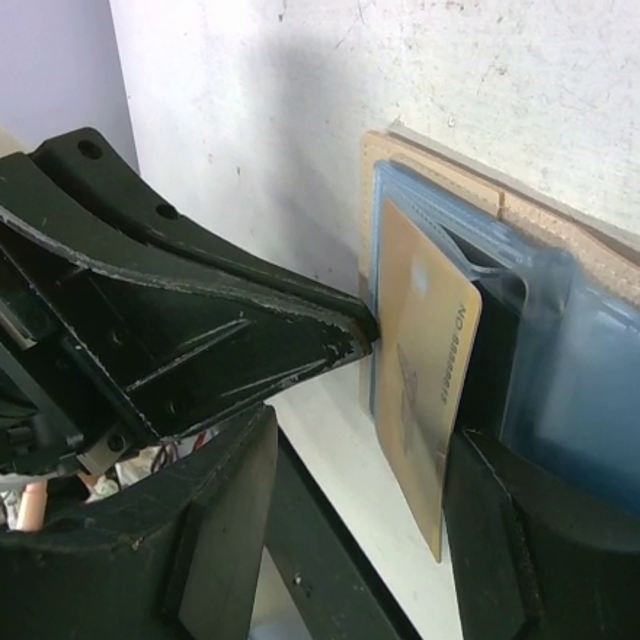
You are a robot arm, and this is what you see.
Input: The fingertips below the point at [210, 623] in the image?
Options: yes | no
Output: no
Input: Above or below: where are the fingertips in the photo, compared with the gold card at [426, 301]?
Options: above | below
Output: below
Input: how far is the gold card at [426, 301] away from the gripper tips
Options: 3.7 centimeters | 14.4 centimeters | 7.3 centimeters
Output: 3.7 centimeters
